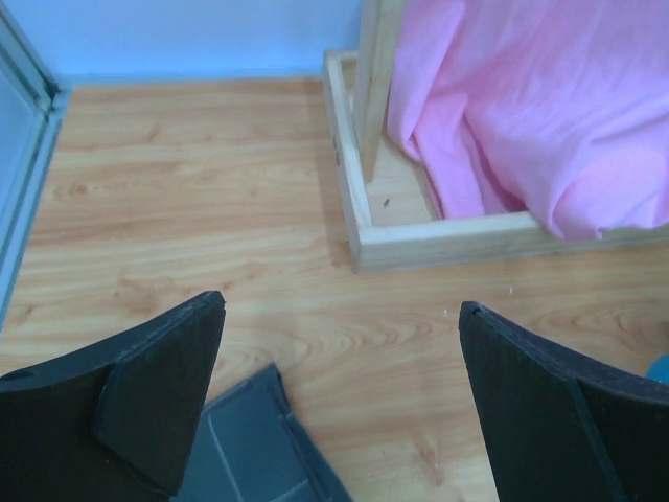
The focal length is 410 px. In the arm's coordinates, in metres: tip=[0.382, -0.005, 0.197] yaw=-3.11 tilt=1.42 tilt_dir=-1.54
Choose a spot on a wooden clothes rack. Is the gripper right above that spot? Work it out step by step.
Wooden clothes rack: pixel (384, 213)
Where the gripper would land: (334, 406)
Error right in the picture ≈ 0.042 m
Error up in the picture ≈ 0.174 m
Picture right, in the arm's axes = (cos(yaw), sin(yaw)) = (cos(-3.11), sin(-3.11)) = (-1.000, -0.032)
Picture up, in the arm's axes = (-sin(yaw), cos(yaw)) = (0.032, -1.000)
Move = error right × picture right + error up × picture up = 0.042 × (-1.000, -0.032) + 0.174 × (0.032, -1.000) = (-0.036, -0.175) m
Target = tip + move = (0.382, -0.005) + (-0.036, -0.175) = (0.346, -0.180) m
Distance to move = √((-0.036)² + (-0.175)²) = 0.179 m
Lined up (within 0.02 m)? 0.179 ≥ 0.02, so no
